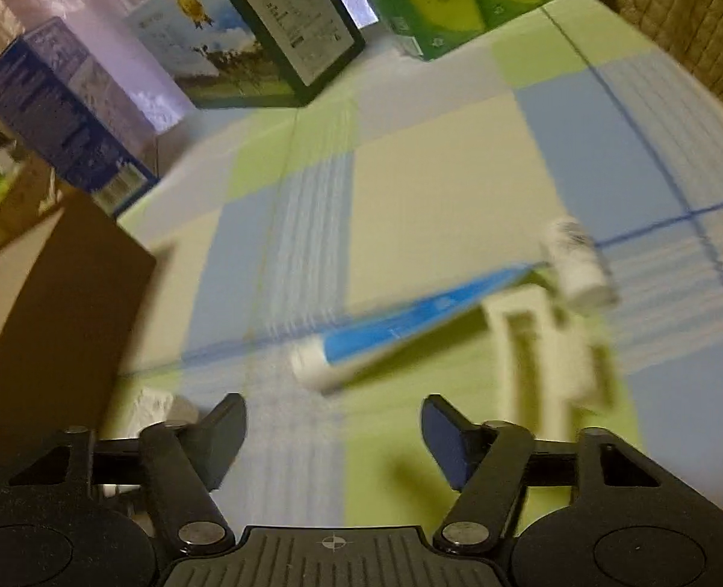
What is the depth value of the blurred tube at pixel x=407, y=331 (m)? Round it. Use a full sentence.
As far as I can tell, the blurred tube at pixel x=407, y=331 is 0.23 m from the camera.
From the camera, how far is the checked green-and-blue tablecloth at pixel x=431, y=181 (m)? Round it. Use a full sentence.
The checked green-and-blue tablecloth at pixel x=431, y=181 appears at a camera distance of 0.32 m.
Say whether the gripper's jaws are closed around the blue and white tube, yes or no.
No, the tube is lying on the cloth beyond the open jaws.
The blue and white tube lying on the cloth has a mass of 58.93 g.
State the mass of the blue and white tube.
The blue and white tube has a mass of 58.93 g.
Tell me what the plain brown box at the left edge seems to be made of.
It seems to be made of cardboard.
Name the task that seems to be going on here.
Picking up items from a table
